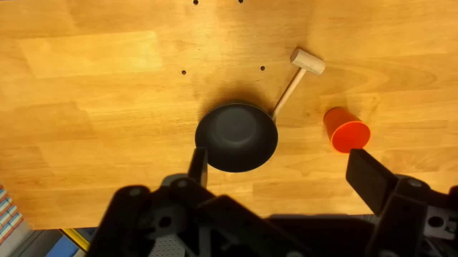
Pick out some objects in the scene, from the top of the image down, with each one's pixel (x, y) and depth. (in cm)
1. wooden mallet: [306, 61]; 49.6 cm
2. orange cup: [346, 132]; 55.8 cm
3. black bowl: [237, 137]; 61.1 cm

